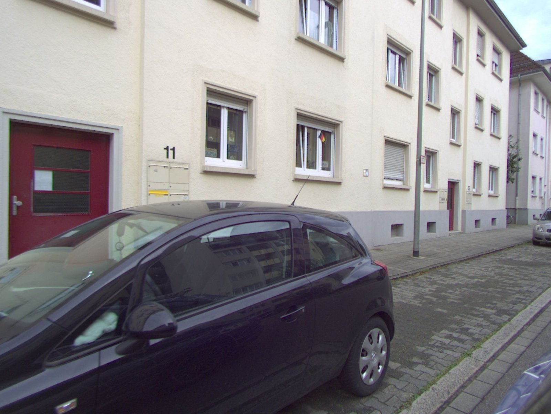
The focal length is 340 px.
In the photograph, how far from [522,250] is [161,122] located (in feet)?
39.1

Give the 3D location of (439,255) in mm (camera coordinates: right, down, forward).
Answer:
(4405, 1243, 9446)

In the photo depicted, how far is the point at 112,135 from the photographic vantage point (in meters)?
5.19

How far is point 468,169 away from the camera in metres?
15.8

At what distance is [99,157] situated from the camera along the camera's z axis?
16.9ft

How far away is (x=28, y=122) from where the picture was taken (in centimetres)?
449

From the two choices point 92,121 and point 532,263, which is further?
point 532,263

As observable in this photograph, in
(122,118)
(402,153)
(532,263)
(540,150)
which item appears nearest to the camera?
(122,118)

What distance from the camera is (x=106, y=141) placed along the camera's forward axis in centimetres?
521

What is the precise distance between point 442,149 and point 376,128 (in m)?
4.85

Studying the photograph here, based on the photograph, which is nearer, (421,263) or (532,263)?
(421,263)

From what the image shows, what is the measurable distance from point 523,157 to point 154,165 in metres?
24.7

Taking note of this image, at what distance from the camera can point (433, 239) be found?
12501mm

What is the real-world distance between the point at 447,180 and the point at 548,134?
2136 cm

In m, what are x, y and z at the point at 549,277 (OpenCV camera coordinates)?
(5.60, 1.38, 7.30)

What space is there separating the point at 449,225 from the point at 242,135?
1088cm

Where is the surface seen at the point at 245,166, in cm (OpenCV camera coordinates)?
(-62, -81, 703)

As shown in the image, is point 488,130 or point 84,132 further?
point 488,130

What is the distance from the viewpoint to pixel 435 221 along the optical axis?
1362 centimetres

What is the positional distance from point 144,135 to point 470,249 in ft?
32.7

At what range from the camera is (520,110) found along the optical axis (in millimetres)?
25306

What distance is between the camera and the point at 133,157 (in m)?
5.37

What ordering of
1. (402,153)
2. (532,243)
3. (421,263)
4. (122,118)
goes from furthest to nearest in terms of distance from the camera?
(532,243)
(402,153)
(421,263)
(122,118)
